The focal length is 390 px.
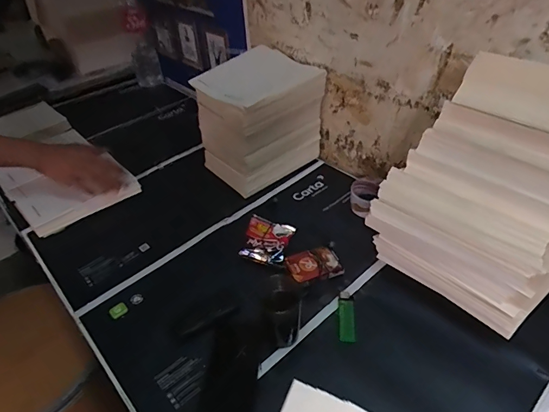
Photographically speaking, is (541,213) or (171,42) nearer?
(541,213)

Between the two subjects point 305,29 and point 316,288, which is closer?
point 316,288

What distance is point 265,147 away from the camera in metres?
0.829

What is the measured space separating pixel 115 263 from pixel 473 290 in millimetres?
611

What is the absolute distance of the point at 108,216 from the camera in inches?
36.51

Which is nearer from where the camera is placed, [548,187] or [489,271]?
[548,187]

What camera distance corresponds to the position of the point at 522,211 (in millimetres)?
479

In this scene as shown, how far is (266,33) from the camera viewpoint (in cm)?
89.9

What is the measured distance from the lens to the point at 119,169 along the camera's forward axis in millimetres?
827

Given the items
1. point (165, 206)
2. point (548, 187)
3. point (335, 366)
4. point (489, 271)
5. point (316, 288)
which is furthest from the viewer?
point (165, 206)

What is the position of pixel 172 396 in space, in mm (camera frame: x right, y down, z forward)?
(-141, 262, 543)

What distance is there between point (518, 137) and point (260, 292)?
0.415m

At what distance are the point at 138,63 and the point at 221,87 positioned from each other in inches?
28.66

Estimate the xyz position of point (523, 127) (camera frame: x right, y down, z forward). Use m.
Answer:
(0.296, -0.093, 0.467)

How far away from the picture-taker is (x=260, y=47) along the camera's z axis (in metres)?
0.894

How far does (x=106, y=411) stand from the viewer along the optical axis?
862mm

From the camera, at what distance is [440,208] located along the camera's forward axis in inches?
21.41

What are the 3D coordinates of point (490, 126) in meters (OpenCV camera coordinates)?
(0.269, -0.099, 0.490)

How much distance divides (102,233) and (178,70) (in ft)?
2.172

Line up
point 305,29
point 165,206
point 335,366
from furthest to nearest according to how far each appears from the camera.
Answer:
1. point 165,206
2. point 305,29
3. point 335,366

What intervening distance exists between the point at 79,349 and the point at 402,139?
822 mm

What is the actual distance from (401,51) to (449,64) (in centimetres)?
8.8

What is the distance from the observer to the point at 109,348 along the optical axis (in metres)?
0.624
